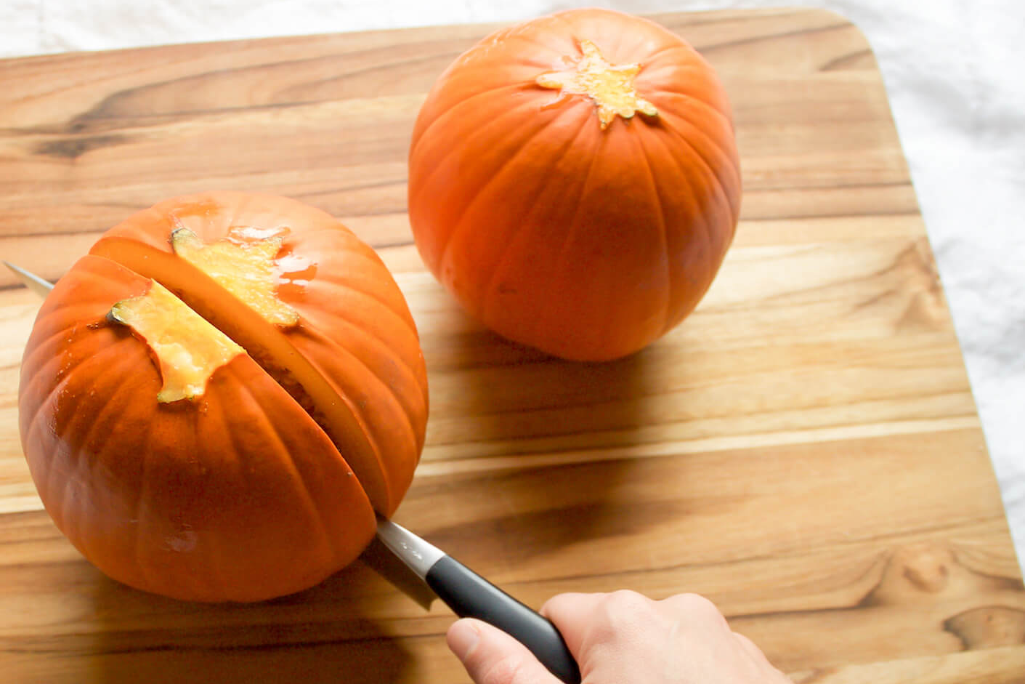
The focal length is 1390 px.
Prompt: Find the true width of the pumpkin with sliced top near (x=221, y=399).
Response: 15.5 cm

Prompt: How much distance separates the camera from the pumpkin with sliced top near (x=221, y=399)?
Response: 49.2 cm

